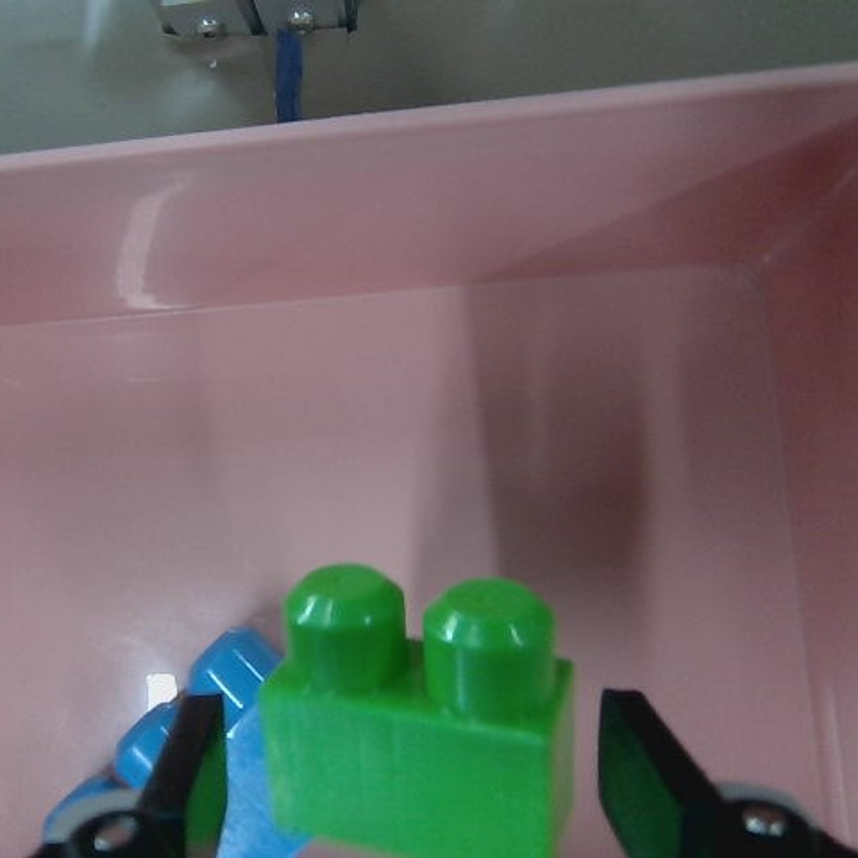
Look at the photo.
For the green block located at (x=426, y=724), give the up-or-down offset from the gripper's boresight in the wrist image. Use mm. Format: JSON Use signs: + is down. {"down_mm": -8}
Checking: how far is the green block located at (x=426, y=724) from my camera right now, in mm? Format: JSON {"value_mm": 143}
